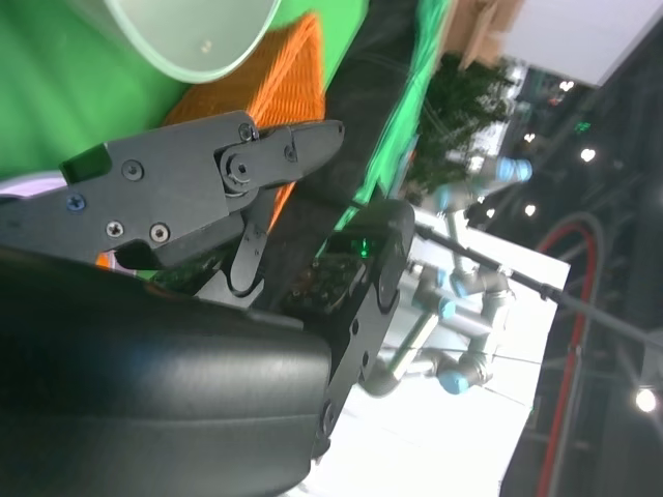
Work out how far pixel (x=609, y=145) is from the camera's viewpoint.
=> 15.9ft.
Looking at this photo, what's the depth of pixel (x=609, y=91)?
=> 15.8ft.
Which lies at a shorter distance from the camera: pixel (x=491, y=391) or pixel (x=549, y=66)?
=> Pixel (x=491, y=391).
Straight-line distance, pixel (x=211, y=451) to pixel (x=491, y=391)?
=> 7.1ft.
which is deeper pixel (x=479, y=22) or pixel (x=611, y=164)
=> Pixel (x=611, y=164).
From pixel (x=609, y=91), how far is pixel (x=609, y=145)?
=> 2.1ft.
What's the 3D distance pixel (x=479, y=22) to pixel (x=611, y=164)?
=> 11.5ft.
